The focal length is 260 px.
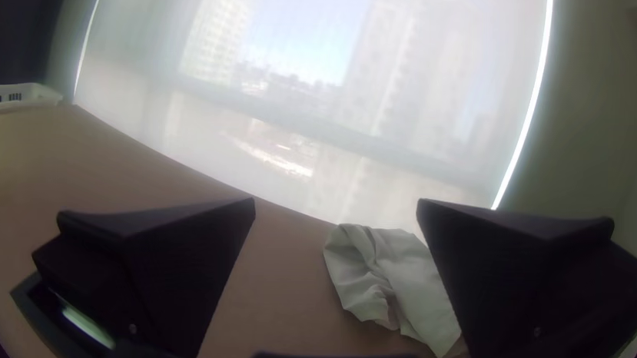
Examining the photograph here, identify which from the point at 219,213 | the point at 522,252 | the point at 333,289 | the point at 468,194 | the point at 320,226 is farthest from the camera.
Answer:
the point at 468,194

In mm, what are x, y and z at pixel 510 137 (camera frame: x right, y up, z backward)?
(611, 111, -673)

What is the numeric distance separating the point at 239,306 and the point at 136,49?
101.1cm

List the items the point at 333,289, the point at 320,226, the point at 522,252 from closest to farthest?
the point at 522,252 → the point at 333,289 → the point at 320,226

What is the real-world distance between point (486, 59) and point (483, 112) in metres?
0.167

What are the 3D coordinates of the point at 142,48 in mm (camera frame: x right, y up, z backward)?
(-699, 464, -762)

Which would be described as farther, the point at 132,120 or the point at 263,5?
the point at 132,120

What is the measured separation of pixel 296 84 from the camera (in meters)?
0.741

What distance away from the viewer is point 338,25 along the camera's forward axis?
26.25 inches

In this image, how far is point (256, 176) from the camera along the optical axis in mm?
841

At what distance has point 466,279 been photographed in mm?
68

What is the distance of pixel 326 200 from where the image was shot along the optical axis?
2.707 ft

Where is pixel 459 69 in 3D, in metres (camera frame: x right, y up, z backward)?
(0.414, 0.312, -0.648)

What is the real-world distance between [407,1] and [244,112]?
60.9 centimetres

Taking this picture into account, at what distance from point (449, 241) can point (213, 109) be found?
85.4 cm

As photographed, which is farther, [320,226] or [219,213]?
[320,226]

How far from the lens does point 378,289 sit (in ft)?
1.185

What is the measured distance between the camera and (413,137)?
731mm

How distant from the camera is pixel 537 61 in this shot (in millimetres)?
582

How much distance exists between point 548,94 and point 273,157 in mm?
952

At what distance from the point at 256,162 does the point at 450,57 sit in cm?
68.3

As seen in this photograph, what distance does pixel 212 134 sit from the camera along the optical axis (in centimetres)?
82.5

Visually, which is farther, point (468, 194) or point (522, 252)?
point (468, 194)
